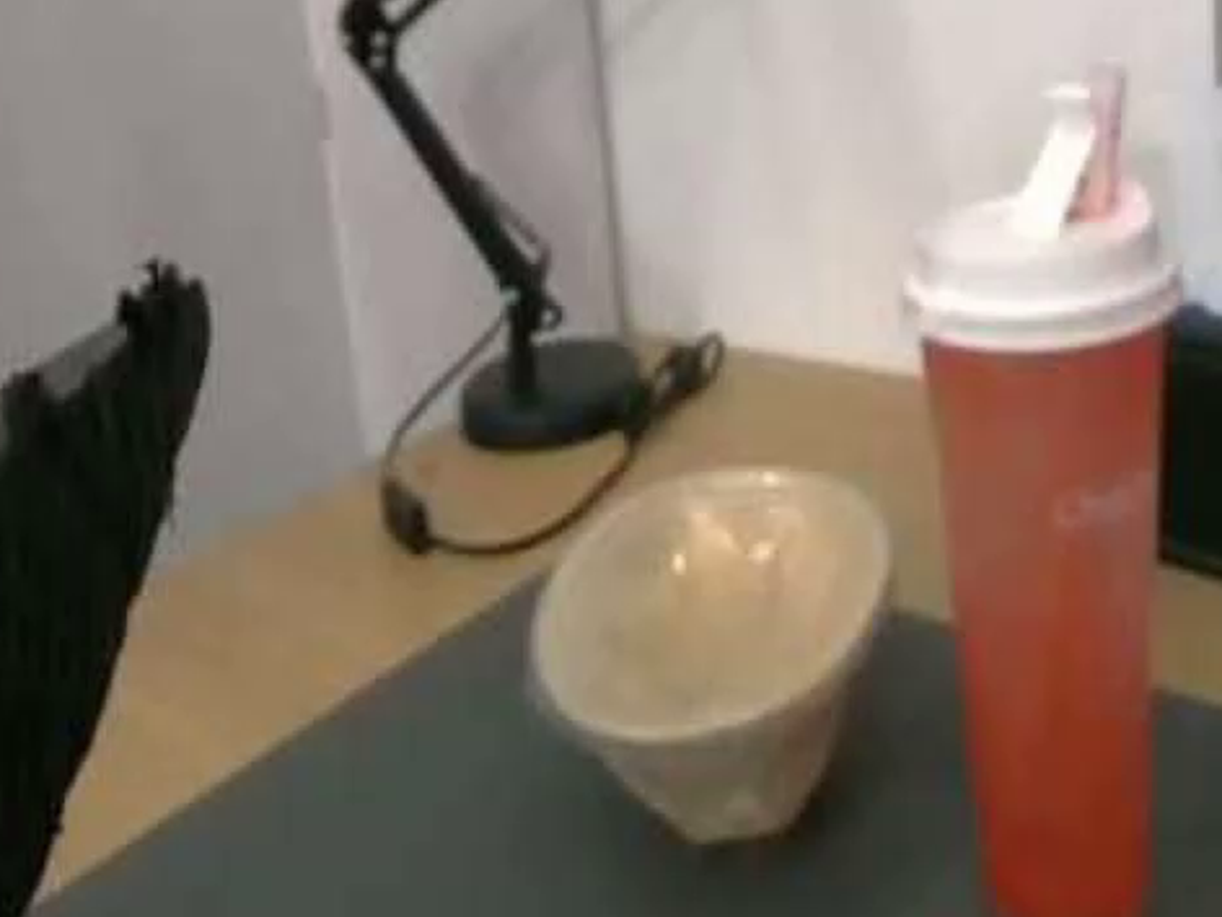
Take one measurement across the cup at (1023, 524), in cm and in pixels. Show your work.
Physical size ~ 6.7 cm
Opposite edges: (945, 535), (1157, 506)
Apparent size = sqrt((1157 - 945)**2 + (535 - 506)**2) = 214 px
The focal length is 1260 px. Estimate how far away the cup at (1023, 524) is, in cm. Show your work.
Distance = focal length * physical size / apparent size = 1260 * 6.7 / 214 = 39.4 cm
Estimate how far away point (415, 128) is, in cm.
100.2
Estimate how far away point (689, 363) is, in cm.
98.3
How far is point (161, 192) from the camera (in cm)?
125.9
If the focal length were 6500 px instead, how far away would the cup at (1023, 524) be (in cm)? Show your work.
Distance = focal length * physical size / apparent size = 6500 * 6.7 / 214 = 203.5 cm
